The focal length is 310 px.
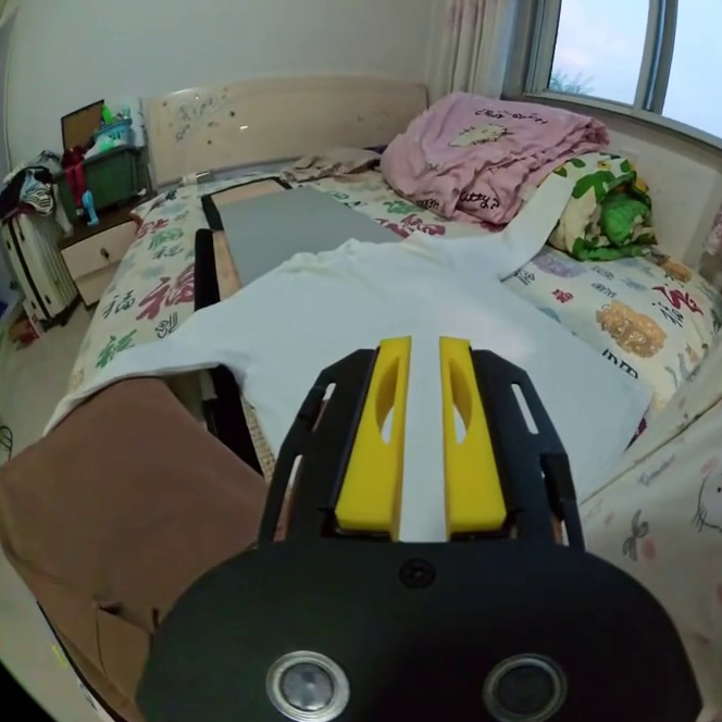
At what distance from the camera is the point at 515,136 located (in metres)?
1.09

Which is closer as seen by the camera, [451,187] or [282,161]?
[451,187]

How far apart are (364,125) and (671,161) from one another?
250.6cm

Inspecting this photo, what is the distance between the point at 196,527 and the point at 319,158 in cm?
233.1

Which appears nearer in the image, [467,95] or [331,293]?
[331,293]

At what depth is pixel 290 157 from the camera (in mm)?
2283

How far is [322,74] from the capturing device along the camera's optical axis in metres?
1.93

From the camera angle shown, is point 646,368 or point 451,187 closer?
point 646,368

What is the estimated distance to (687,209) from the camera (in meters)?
0.86

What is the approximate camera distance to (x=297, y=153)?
228.5cm

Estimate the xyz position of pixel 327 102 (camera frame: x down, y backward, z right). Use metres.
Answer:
(-2.221, -2.103, -0.408)

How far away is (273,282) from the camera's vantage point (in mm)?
821

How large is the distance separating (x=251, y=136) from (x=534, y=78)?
7.901ft

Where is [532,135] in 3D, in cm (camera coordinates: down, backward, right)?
(-109.0, -105.4, 77.9)

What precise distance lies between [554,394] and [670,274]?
4.054 feet

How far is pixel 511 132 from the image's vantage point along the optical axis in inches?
43.83

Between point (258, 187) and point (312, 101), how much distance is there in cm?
115.4

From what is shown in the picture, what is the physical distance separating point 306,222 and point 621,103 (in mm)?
2228

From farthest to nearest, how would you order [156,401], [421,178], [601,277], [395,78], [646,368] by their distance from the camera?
1. [395,78]
2. [421,178]
3. [601,277]
4. [646,368]
5. [156,401]

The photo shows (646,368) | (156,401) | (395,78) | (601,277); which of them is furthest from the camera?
(395,78)

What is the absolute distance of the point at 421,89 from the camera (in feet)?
7.42

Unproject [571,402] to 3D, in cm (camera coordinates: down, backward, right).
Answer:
(8.9, -49.1, 39.7)

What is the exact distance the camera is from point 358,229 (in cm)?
110.9
